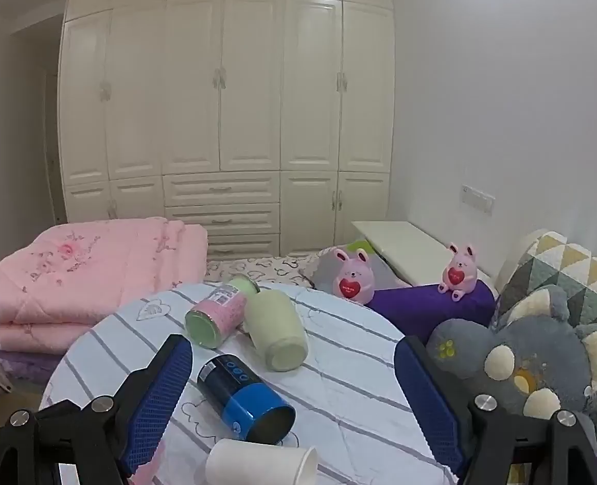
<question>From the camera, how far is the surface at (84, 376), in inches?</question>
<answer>Roughly 13.7 inches from the viewpoint.</answer>
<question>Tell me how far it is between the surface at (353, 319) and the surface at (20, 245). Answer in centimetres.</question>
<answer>I'd say 319.0 centimetres.</answer>
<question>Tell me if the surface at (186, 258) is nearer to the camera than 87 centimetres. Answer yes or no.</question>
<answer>No.</answer>
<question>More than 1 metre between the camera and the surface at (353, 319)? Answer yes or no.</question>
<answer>No.</answer>
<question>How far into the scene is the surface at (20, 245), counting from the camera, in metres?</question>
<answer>Depth: 2.156 metres.</answer>
